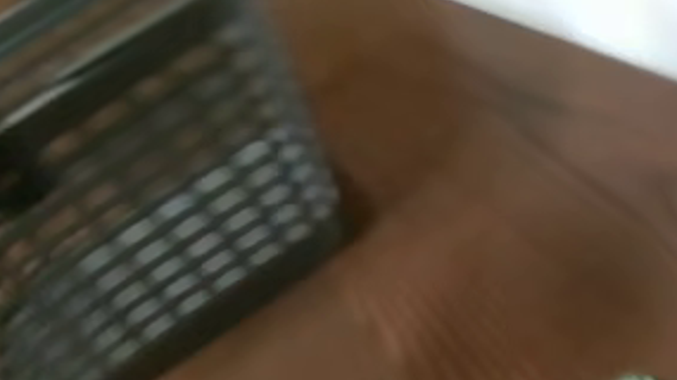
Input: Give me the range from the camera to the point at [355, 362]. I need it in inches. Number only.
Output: 23.4
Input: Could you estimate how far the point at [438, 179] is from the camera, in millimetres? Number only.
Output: 724
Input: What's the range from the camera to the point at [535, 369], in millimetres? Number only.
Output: 516
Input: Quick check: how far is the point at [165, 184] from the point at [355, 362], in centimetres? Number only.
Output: 19.9
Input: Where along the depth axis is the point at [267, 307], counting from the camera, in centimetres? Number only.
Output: 69.0
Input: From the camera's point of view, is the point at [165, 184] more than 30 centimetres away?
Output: yes
